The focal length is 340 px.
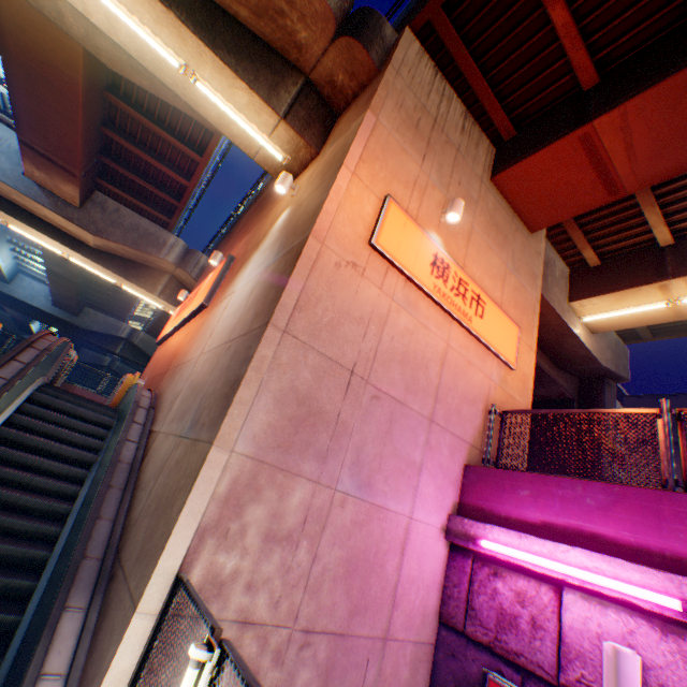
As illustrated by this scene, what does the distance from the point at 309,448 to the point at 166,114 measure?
43.1ft

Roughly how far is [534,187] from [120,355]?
129ft

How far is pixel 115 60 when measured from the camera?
308 inches

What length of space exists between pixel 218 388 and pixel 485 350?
5.31 meters

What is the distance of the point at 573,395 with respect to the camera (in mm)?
14008

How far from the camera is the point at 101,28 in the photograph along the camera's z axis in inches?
261

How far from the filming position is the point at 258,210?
37.9 ft

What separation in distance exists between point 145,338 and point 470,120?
120ft

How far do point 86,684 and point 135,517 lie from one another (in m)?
1.65

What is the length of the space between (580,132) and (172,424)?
31.3ft

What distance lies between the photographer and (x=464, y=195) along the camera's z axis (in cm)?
761

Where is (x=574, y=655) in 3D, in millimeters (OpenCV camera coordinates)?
(2598, 3502, 3857)

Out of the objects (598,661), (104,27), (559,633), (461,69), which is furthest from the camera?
(461,69)

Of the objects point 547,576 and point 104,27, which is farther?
point 104,27

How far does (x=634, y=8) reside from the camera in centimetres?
636

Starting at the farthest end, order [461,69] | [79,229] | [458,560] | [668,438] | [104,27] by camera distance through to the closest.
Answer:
[79,229] > [461,69] > [104,27] > [458,560] > [668,438]

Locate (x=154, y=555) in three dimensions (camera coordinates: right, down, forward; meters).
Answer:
(-1.83, 2.05, 3.32)

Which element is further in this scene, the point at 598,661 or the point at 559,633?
the point at 559,633

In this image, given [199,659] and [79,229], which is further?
[79,229]

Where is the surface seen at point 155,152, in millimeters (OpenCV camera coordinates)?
(-7417, -7501, 13523)

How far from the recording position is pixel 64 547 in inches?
171

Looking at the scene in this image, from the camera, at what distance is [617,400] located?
114ft

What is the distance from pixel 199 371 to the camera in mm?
5938
